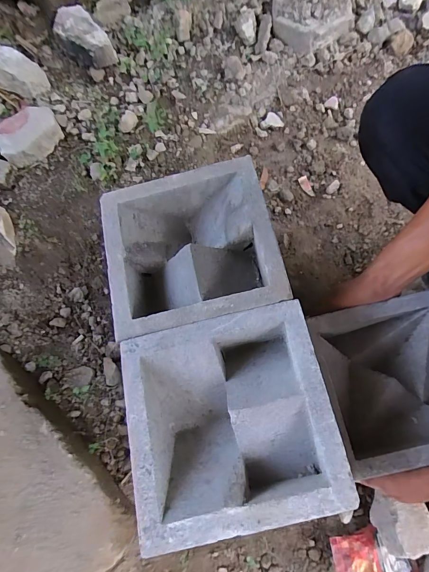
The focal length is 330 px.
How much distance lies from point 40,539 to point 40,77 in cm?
101.4

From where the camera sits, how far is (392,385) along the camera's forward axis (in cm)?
39.5

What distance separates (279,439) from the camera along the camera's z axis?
1.069ft

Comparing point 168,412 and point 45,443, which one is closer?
point 168,412

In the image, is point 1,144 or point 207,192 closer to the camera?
point 207,192

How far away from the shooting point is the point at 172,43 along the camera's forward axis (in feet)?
2.989

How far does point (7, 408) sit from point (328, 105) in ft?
3.144

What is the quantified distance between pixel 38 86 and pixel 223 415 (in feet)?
3.098

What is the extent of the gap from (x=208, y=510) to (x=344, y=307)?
29.2cm

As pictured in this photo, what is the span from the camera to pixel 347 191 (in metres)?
0.759

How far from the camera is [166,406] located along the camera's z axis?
372 millimetres

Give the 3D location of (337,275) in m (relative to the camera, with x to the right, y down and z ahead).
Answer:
(0.254, -0.019, 0.663)

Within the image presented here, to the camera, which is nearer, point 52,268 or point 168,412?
point 168,412

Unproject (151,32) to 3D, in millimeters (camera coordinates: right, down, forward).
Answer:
(-157, -647, 905)

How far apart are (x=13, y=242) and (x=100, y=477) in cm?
52.2

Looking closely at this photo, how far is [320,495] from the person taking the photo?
0.274 meters

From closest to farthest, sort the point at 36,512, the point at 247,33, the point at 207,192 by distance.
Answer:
the point at 207,192, the point at 36,512, the point at 247,33

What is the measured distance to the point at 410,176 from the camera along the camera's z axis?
39.9 centimetres

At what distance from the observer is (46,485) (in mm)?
501

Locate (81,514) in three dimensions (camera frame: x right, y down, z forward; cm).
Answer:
(-19.7, 34.3, 48.2)

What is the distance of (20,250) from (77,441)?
0.427m

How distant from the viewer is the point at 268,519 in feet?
0.894

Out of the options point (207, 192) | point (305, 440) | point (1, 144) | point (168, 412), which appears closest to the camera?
point (305, 440)
